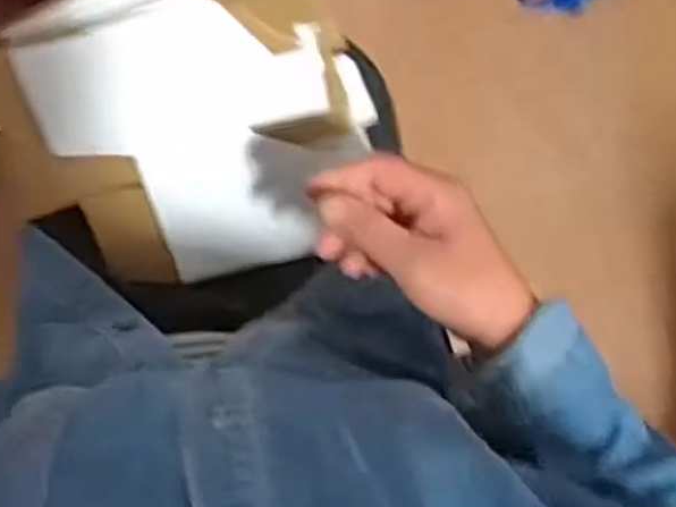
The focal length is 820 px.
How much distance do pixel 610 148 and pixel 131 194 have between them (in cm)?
94.3

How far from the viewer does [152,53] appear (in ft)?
1.661

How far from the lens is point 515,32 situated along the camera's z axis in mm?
1279

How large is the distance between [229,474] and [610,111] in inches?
44.26

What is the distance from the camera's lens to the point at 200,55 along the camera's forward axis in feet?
1.674

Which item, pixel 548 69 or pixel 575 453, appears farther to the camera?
pixel 548 69

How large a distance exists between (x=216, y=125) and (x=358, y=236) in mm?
144

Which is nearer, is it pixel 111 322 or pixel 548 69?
pixel 111 322

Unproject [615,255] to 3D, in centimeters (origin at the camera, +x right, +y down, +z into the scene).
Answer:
(43.6, 0.2, 133.9)

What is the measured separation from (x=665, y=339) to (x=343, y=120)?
38.42 inches

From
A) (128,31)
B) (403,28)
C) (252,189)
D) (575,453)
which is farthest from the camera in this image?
(403,28)

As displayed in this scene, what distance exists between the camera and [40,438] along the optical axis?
13.65 inches

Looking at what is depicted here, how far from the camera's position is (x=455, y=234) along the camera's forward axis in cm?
44.8

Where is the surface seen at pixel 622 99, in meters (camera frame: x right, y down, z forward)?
(0.435, -0.239, 1.294)

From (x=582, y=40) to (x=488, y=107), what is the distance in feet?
0.567

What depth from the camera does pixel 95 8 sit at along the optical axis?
0.495 meters

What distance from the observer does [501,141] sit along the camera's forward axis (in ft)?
4.456

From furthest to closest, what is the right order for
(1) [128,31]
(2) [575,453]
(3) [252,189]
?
(3) [252,189] → (1) [128,31] → (2) [575,453]

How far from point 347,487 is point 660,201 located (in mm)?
1096

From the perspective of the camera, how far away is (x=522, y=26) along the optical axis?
1266mm

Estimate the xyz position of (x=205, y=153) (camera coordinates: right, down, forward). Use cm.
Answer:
(-9.0, -6.8, 54.7)

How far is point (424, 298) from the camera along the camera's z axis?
1.476 feet

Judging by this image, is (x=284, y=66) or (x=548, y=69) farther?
(x=548, y=69)
